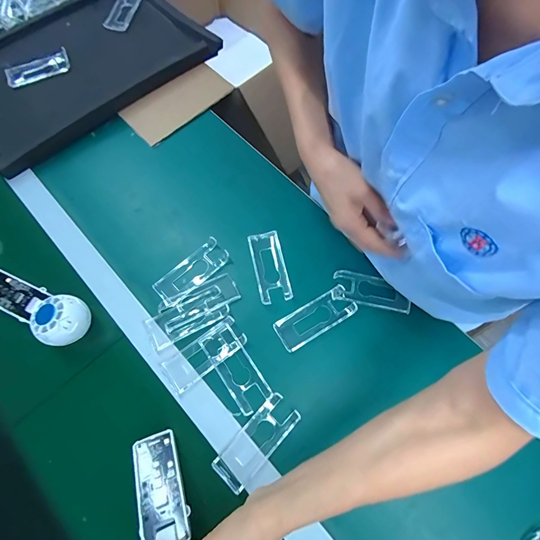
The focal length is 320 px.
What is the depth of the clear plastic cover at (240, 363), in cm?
40.1
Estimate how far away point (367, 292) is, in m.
0.430
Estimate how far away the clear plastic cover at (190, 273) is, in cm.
44.9
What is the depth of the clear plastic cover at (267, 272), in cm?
45.2
